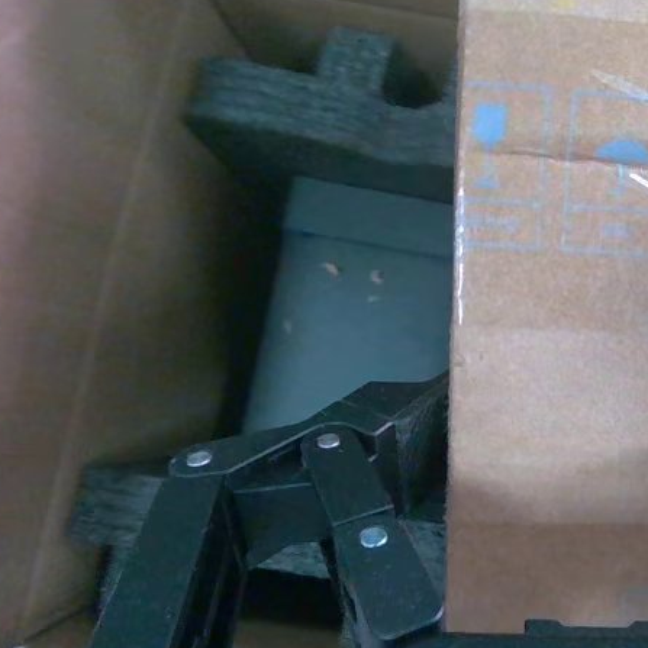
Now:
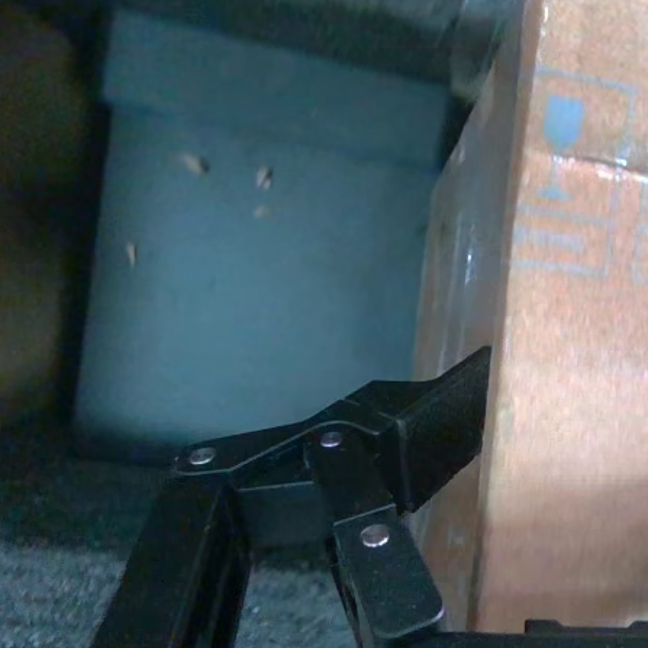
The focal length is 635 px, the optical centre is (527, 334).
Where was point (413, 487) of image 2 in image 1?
on the gripper
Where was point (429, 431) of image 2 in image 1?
on the gripper
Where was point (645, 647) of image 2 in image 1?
on the gripper
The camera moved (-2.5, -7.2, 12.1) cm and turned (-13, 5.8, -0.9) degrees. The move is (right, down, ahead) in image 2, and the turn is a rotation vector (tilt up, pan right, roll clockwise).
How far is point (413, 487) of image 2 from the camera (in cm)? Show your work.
Match in image 1: it moves with the camera, so can't triangulate
Depth by eye ≈ 12.0 cm
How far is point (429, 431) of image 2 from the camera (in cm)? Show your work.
Match in image 1: it moves with the camera, so can't triangulate
Depth by eye ≈ 12.1 cm
